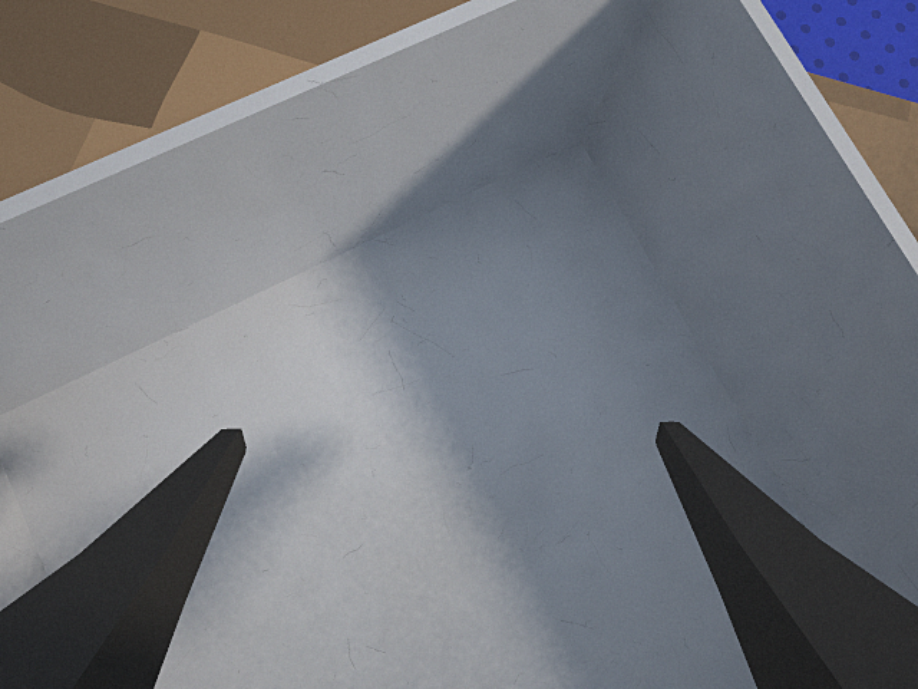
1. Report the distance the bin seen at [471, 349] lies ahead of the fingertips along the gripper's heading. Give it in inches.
2.4 inches
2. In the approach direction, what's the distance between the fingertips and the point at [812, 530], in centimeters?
2.7 centimeters
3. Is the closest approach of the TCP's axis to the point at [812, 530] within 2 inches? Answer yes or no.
No
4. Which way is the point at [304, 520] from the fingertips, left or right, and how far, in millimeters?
43 millimeters left
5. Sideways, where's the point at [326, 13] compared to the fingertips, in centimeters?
4.2 centimeters left
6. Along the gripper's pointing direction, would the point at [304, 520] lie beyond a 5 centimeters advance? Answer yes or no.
No
